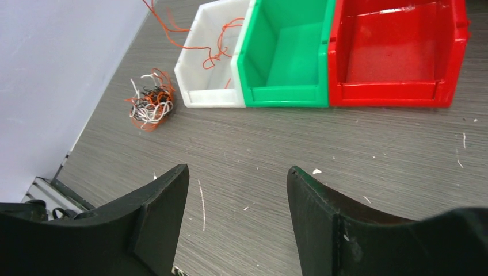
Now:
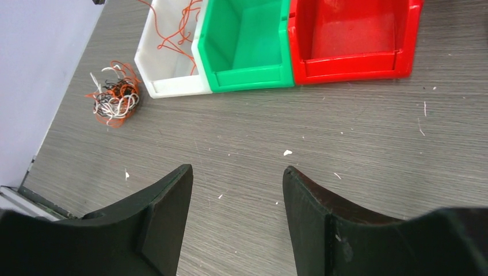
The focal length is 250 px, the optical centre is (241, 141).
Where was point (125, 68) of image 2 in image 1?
[162, 76]
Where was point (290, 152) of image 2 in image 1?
[320, 171]
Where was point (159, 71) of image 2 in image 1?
[195, 82]
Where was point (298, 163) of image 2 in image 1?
[327, 183]
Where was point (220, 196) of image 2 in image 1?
[245, 208]
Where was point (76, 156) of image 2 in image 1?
[108, 155]
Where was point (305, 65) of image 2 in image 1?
[341, 88]
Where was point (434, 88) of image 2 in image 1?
[475, 120]
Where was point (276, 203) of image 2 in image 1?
hidden
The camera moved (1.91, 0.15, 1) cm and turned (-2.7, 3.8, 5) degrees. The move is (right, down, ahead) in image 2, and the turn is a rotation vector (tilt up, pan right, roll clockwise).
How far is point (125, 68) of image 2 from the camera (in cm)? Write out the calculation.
Match in image 1: (162, 76)
Lens distortion: small
With the camera's turn undone = (162, 76) rotated by (2.7, -3.8, -5) degrees = (136, 70)
Shift in x = 136 − 125 = 11 px
Pixels from centre = 136 − 241 = -105 px
Depth = (focal length × move right − pixels from centre × move ahead) / shift = (250 × 1.91 − (-105) × 1) / 11 = (477.5 − (-105)) / 11 = 582.5 / 11 = 53.0 cm
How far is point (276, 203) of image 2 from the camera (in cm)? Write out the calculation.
Match in image 1: hidden, so can't triangulate
Depth ≈ 29.9 cm
